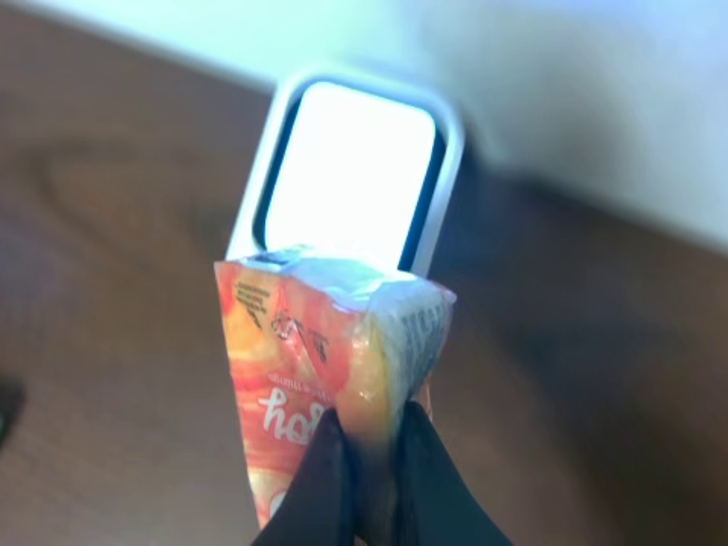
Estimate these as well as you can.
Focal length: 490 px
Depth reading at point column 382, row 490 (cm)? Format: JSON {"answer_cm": 8.2}
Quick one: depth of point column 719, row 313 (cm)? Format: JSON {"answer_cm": 29.3}
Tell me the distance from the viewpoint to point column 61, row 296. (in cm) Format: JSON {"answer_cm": 26.9}
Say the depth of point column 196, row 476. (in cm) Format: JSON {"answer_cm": 24.6}
